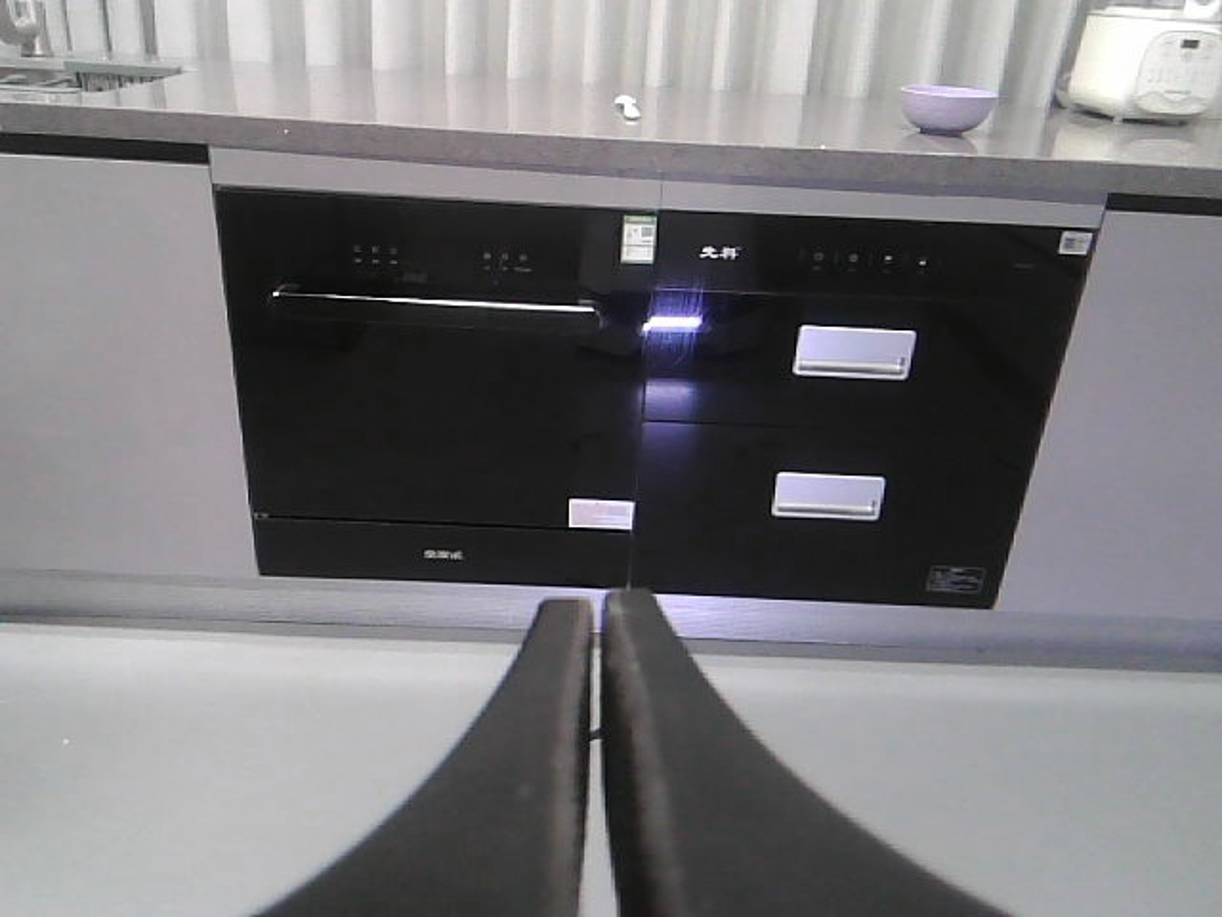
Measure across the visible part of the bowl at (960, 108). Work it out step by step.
Real span ≈ 12.2 cm
Opposite edges: (902, 108), (993, 108)
Span in pixels = 993 - 902 = 91 px
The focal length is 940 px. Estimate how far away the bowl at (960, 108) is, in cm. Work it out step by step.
Depth = focal length · real span / span in pixels = 940 · 12.2 / 91 = 126.0 cm
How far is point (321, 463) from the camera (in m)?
1.416
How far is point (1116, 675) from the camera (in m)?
1.577
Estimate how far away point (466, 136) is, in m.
1.211
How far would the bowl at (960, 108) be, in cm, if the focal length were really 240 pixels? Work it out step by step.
Depth = focal length · real span / span in pixels = 240 · 12.2 / 91 = 32.2 cm
